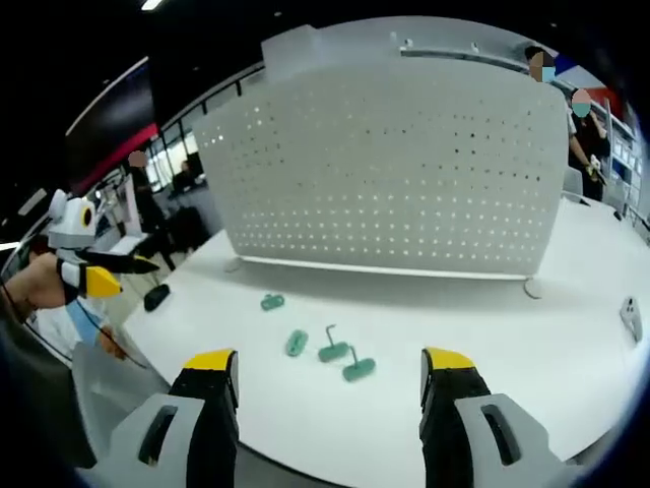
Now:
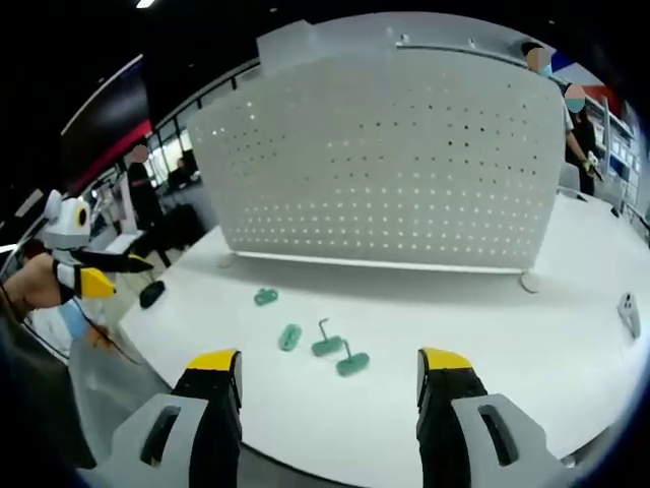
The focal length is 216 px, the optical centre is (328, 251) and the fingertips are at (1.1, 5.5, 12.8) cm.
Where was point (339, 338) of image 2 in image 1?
[345, 344]
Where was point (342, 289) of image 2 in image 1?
[349, 295]
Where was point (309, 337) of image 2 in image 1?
[315, 342]
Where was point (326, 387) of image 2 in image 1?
[332, 393]
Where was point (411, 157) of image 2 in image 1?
[417, 163]
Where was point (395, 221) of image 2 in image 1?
[402, 227]
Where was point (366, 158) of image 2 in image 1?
[371, 164]
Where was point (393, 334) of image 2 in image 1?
[399, 340]
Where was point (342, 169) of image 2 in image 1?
[348, 175]
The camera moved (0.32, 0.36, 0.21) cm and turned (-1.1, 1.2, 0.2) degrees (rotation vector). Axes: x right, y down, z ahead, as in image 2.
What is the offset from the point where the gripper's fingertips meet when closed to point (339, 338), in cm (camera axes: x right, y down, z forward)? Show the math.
Same point in image 1: (345, 344)
Lens distortion: small
Corrected for the turn = (345, 344) rotated by (1.1, -1.2, -0.2) degrees = (341, 339)
Disparity in x = 341 - 339 = 2 px, too small to triangulate
Estimated depth: about 28.8 cm
Right of the camera: about 1.5 cm
Down from the camera: about 12.3 cm
From the fingertips = (right, down, depth) - fingertips = (1.5, 12.3, 28.8) - (1.1, 5.5, 12.8) = (0.4, 6.8, 16.0) cm
Would closing now pinch that exact spot? no
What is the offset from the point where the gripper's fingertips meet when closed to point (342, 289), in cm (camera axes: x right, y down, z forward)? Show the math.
Same point in image 1: (349, 295)
Lens distortion: small
Corrected for the turn = (349, 295) rotated by (1.1, -1.2, -0.2) degrees = (345, 291)
Disparity in x = 345 - 342 = 3 px, too small to triangulate
Estimated depth: about 37.7 cm
Right of the camera = (x - centre x) * depth / focal length = (342 - 328) * 37.7 / 216 = 2.4 cm
Down from the camera = (y - centre y) * depth / focal length = (289 - 251) * 37.7 / 216 = 6.6 cm
From the fingertips = (right, down, depth) - fingertips = (2.4, 6.6, 37.7) - (1.1, 5.5, 12.8) = (1.3, 1.1, 24.9) cm
Would closing now pinch that exact spot? no
